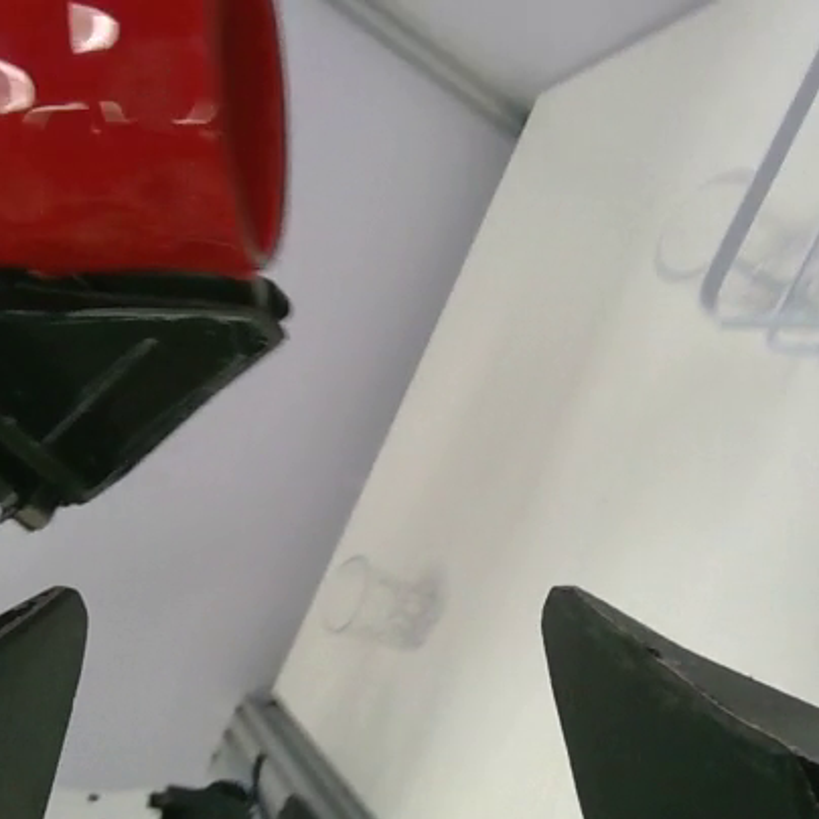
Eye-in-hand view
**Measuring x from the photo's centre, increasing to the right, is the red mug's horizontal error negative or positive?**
negative

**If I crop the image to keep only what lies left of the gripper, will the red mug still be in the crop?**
yes

